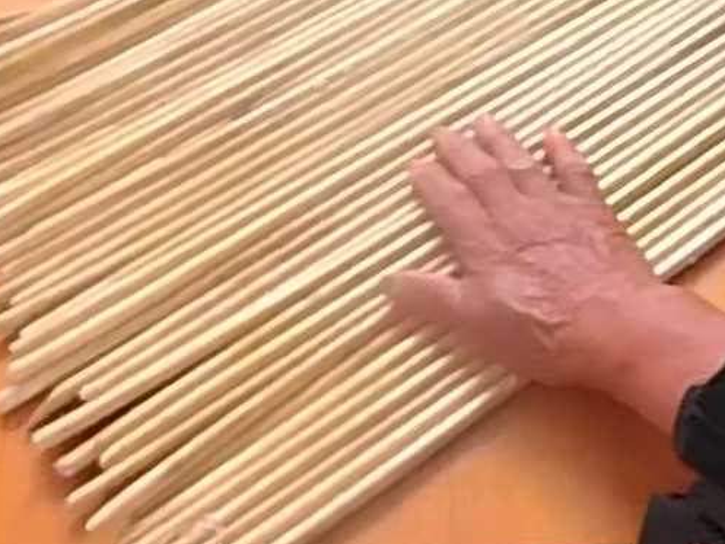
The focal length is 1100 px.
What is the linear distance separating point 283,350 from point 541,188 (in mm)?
140

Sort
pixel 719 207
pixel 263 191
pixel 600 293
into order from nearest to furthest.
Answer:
pixel 600 293 → pixel 719 207 → pixel 263 191

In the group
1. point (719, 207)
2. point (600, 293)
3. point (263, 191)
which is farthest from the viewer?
point (263, 191)

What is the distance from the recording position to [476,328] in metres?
0.485

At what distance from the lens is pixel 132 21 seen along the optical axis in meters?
0.627

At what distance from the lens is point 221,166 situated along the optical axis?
57.7cm

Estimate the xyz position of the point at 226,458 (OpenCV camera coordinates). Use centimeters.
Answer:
(-5.6, 7.7, 49.3)

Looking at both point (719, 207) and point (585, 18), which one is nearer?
point (719, 207)

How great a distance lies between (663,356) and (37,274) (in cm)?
31.1

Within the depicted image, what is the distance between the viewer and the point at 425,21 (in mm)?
599

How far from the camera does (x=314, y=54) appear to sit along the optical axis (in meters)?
0.602

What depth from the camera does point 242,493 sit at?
482 millimetres

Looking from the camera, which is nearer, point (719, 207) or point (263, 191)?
point (719, 207)

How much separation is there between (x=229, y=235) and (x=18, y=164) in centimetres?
12.6

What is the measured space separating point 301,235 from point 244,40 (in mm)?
135

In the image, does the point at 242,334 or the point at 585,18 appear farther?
the point at 585,18

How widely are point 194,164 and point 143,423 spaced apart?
141mm

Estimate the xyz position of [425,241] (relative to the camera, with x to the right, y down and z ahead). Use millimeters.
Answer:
(31, -16, 532)

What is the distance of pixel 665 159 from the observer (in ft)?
1.734

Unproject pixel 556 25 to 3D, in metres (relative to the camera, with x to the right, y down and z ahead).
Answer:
(0.106, -0.134, 0.579)

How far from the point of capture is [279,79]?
598 millimetres

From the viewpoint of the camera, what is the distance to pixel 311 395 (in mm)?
503

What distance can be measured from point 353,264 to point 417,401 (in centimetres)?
7.9
